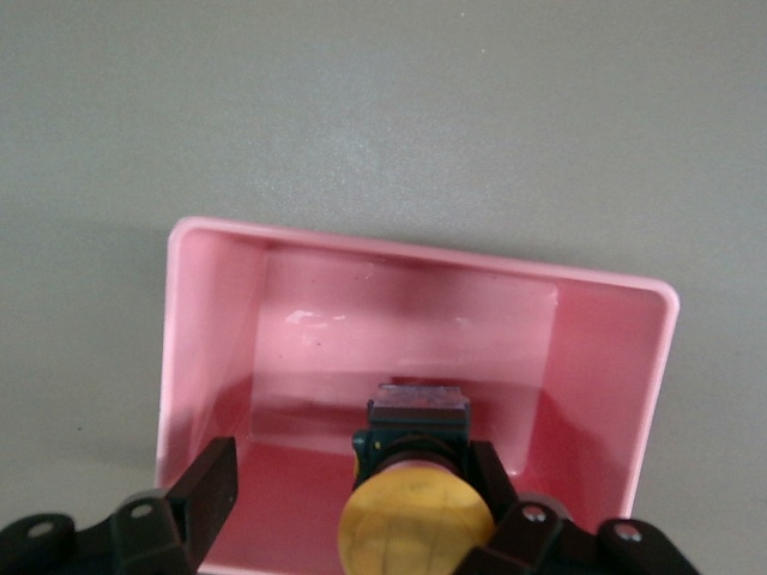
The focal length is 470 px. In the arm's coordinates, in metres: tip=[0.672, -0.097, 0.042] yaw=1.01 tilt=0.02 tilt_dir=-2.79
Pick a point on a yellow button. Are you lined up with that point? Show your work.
Yellow button: pixel (414, 520)
Spot straight below the gripper: (355, 458)
Offset right in the picture ≈ 0.018 m
Offset up in the picture ≈ 0.005 m, after correcting for the viewing angle (in raw pixels, the point is below the landing spot)
Picture right, in the arm's axes = (cos(yaw), sin(yaw)) = (cos(1.01), sin(1.01)) = (0.532, 0.847)
Picture up, in the arm's axes = (-sin(yaw), cos(yaw)) = (-0.847, 0.532)
Move = offset right · picture right + offset up · picture up = 0.018 · (0.532, 0.847) + 0.005 · (-0.847, 0.532) = (0.005, 0.018) m
New position = tip + move = (0.672, -0.097) + (0.005, 0.018) = (0.677, -0.079) m
Distance to move = √(0.005² + 0.018²) = 0.019 m
Lined up (within 0.02 m)? 0.019 < 0.02, so yes
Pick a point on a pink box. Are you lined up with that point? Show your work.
Pink box: pixel (289, 322)
Spot straight below the gripper: (355, 458)
Offset right in the picture ≈ -0.031 m
Offset up in the picture ≈ 0.041 m
Picture right, in the arm's axes = (cos(yaw), sin(yaw)) = (cos(1.01), sin(1.01)) = (0.532, 0.847)
Picture up, in the arm's axes = (-sin(yaw), cos(yaw)) = (-0.847, 0.532)
Move = offset right · picture right + offset up · picture up = -0.031 · (0.532, 0.847) + 0.041 · (-0.847, 0.532) = (-0.051, -0.004) m
New position = tip + move = (0.672, -0.097) + (-0.051, -0.004) = (0.621, -0.101) m
Distance to move = √((-0.051)² + (-0.004)²) = 0.051 m
Lined up (within 0.02 m)? 0.051 ≥ 0.02, so no
